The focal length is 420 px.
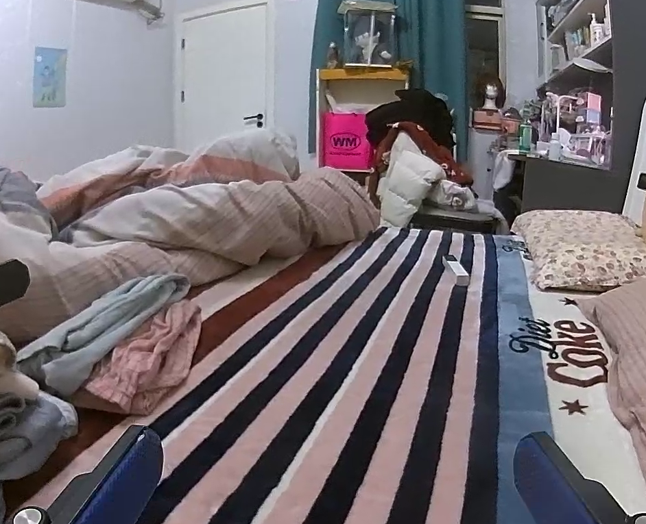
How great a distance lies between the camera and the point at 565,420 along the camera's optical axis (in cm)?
41.6

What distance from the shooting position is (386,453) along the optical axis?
15.34 inches

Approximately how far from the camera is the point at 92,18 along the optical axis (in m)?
2.365

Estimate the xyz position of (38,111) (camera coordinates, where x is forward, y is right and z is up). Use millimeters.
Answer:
(2135, -1804, 1021)

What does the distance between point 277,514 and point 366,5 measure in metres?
2.953

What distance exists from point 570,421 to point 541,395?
6.3 centimetres

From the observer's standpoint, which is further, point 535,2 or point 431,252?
point 535,2

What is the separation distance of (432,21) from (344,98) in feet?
2.839

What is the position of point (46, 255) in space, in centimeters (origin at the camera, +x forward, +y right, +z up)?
(57.7, -44.6, 2.4)

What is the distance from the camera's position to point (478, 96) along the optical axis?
275.6cm

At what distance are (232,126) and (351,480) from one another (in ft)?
11.140

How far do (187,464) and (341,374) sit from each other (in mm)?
246

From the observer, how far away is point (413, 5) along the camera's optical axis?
2.565m

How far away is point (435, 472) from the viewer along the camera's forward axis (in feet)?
1.177

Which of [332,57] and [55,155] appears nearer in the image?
[55,155]

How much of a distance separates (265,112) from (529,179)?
7.897 ft

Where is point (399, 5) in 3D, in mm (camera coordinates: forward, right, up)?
(2596, 524, 1864)

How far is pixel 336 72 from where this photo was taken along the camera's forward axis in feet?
9.002

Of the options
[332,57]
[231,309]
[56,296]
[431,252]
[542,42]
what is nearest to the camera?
[56,296]

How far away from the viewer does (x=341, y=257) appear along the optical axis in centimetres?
106.5

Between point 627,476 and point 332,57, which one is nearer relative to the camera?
point 627,476

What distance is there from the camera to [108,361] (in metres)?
0.454

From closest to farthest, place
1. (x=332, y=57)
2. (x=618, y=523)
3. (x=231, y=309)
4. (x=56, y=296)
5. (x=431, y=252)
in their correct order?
(x=618, y=523), (x=56, y=296), (x=231, y=309), (x=431, y=252), (x=332, y=57)
